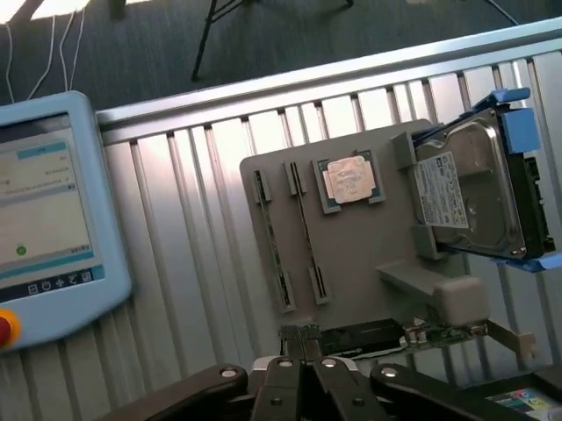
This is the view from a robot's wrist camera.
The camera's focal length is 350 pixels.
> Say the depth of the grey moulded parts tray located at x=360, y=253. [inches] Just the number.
14.2
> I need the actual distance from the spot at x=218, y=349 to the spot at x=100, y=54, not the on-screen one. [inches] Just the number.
48.8
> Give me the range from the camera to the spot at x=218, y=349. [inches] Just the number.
14.2
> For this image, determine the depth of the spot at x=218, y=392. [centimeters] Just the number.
8.7
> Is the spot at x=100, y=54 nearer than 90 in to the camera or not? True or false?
True.
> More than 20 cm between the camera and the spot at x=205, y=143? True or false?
True.
